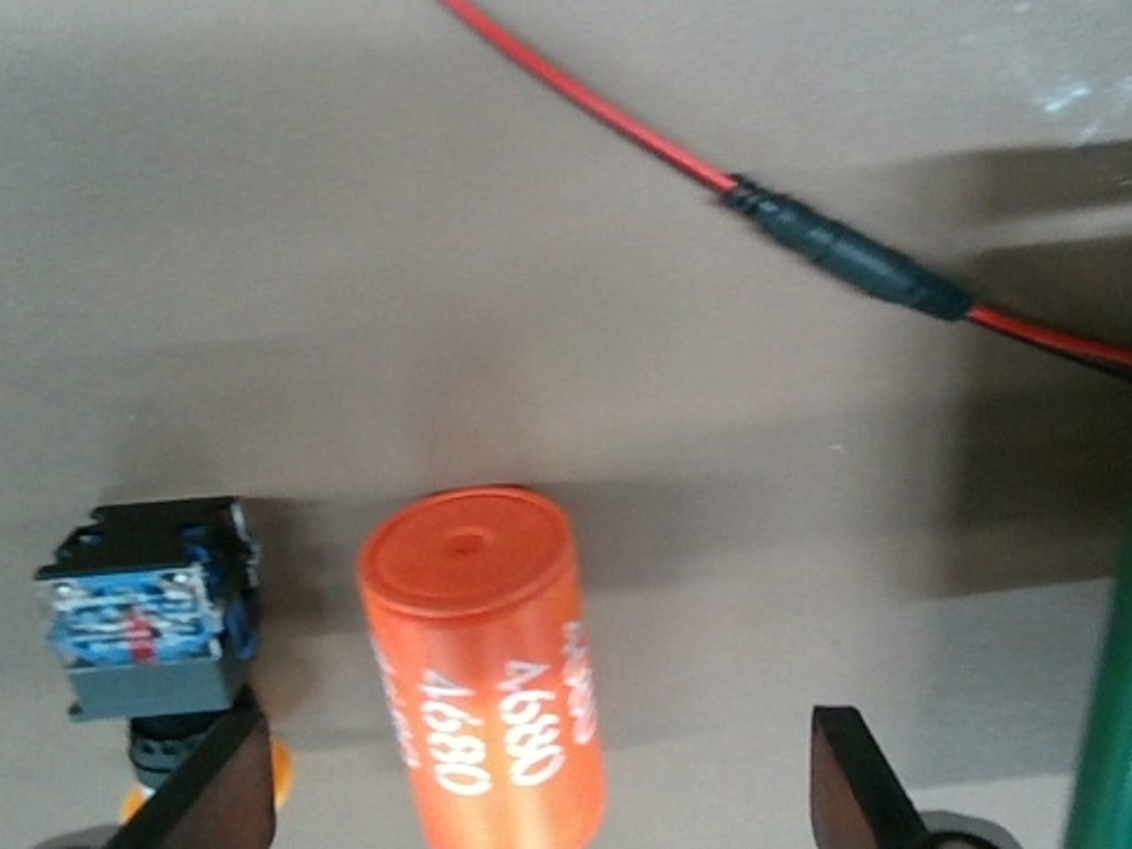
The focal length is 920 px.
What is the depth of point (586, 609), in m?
0.234
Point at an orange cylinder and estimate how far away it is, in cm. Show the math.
Location: (468, 576)
Endpoints: (391, 705), (590, 665)
Apparent size = √((590 - 391)² + (705 - 665)²) = 203 px
Physical size ≈ 4.4 cm
Depth = focal length · physical size / apparent size = 920 · 4.4 / 203 = 19.9 cm
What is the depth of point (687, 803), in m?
0.267
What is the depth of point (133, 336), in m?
0.193
